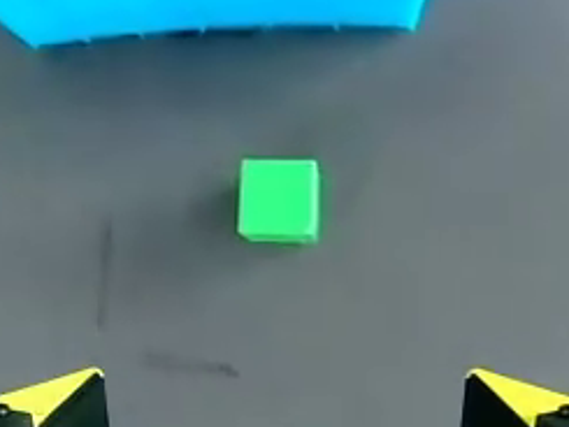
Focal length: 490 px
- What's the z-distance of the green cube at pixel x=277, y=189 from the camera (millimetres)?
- The depth is 192 millimetres.
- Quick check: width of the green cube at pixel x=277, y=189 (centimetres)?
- It measures about 3.1 centimetres.
